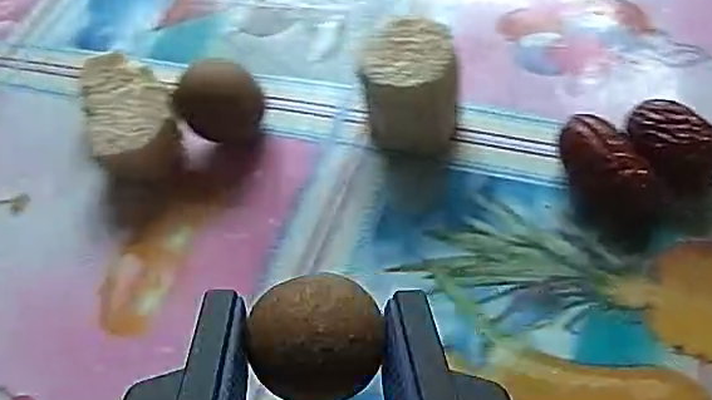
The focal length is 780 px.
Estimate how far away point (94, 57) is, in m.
0.270
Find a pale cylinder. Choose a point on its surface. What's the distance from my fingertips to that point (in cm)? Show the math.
Where the fingertips would meet: pixel (306, 335), depth ≈ 12.9 cm
Pale cylinder: pixel (408, 88), depth ≈ 19.2 cm
Ahead = object depth - fingertip depth = 19.2 - 12.9 = 6.3 cm
Right of the fingertips ≈ 2.6 cm
Down from the fingertips ≈ -4.5 cm
Total distance = √(ahead² + right² + down²) = √(6.3² + 2.6² + (-4.5)²) = 8.2 cm
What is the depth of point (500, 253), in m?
0.184
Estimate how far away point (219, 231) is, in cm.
20.7
